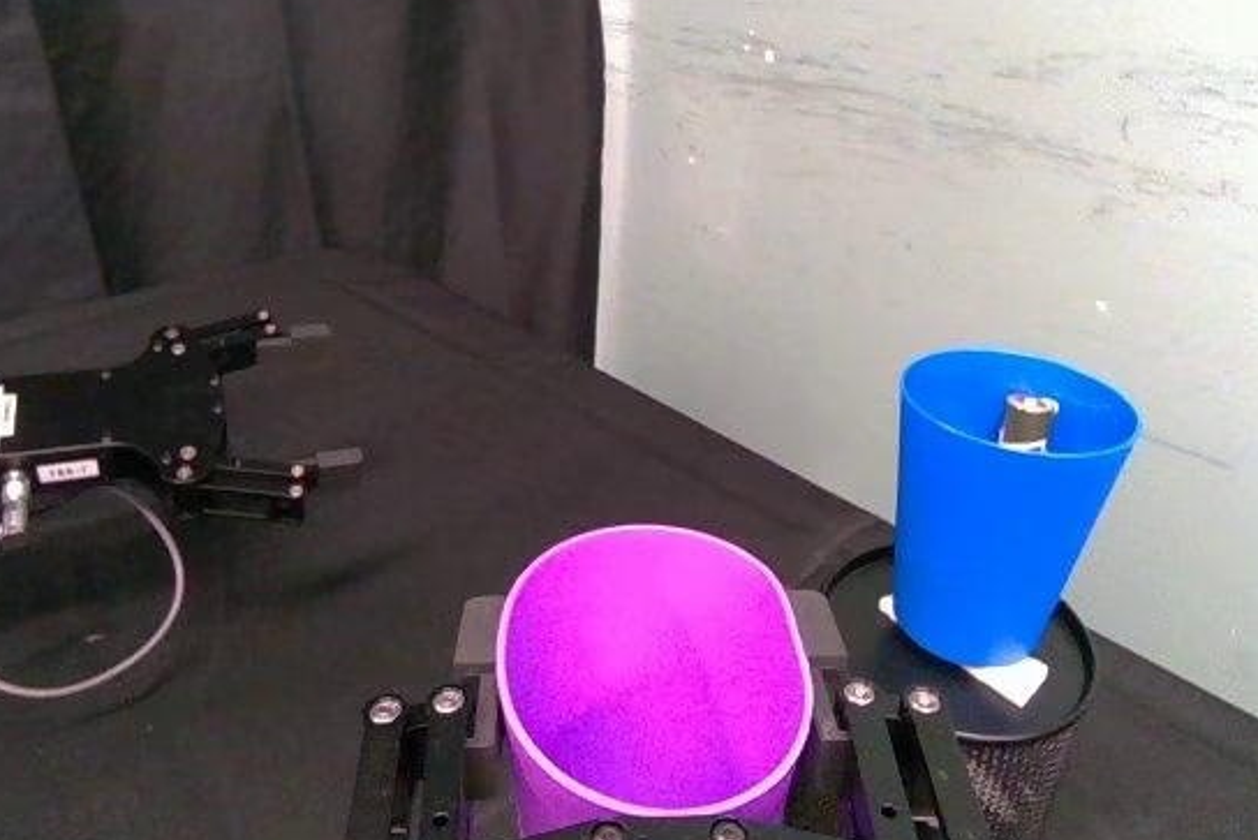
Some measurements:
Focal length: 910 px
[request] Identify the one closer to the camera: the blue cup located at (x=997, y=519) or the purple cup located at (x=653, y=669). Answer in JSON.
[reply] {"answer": "purple cup"}
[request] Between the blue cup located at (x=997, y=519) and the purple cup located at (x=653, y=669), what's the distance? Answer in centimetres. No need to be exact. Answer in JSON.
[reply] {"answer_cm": 12}
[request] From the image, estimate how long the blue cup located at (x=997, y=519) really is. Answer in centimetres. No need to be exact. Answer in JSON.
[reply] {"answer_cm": 9}
